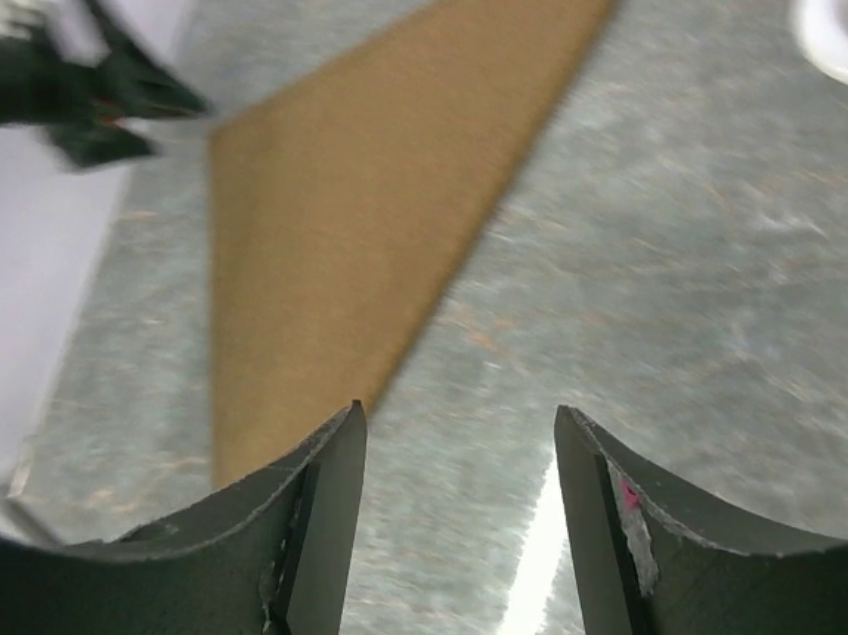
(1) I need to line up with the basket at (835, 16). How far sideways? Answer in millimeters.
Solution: Right: 141 millimeters
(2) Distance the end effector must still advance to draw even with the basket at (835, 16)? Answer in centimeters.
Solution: 14.9 centimeters
